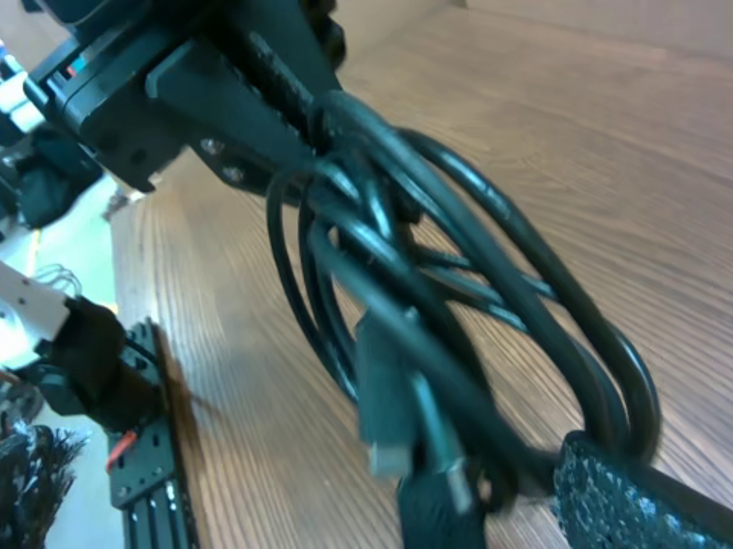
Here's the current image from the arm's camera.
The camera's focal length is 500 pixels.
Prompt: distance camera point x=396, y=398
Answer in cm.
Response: 9.8

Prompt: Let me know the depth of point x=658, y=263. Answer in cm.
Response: 45.1

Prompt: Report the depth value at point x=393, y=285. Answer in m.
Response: 0.101

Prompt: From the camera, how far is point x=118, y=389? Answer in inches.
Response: 17.7

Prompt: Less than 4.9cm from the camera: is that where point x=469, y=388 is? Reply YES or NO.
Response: NO

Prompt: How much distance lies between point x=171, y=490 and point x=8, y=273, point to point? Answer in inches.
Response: 9.1

